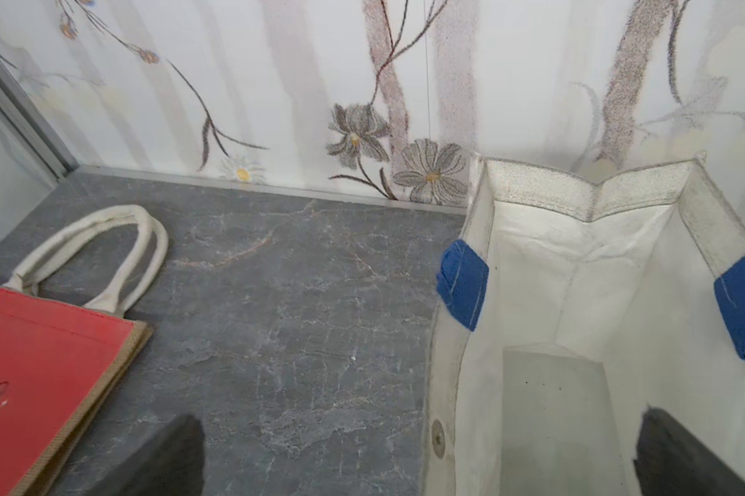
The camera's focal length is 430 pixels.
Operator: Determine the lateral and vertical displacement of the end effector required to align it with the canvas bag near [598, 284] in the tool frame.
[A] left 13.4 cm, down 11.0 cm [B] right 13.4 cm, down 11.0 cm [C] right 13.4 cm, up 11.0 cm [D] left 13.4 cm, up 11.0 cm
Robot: [B] right 13.4 cm, down 11.0 cm
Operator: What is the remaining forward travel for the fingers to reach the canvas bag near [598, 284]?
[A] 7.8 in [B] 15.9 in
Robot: [A] 7.8 in
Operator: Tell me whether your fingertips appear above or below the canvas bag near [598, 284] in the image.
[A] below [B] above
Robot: [A] below
